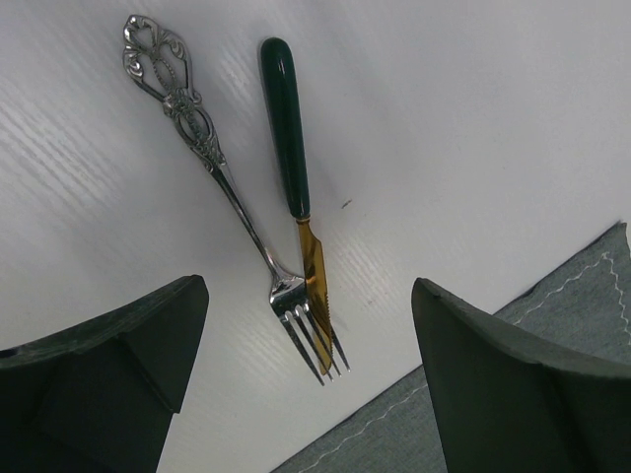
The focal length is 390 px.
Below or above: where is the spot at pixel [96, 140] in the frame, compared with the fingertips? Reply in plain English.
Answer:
The spot at pixel [96, 140] appears above the fingertips in the frame.
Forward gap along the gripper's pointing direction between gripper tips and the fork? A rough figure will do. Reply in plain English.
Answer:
The along-axis distance from the fingertips to the fork works out to 74 mm.
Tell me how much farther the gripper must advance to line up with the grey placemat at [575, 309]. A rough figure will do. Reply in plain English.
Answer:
Measured along the approach axis, the fingertips are short of the grey placemat by 76 mm.
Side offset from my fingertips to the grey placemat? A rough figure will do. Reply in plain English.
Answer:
With respect to the gripper tips, the lateral displacement of the grey placemat is 216 mm right.
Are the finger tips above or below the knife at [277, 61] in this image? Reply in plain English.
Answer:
In the image, the finger tips are below the knife at [277, 61].
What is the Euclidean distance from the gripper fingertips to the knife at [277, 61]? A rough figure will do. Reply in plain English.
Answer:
The Euclidean distance from the gripper fingertips to the knife is 93 mm.
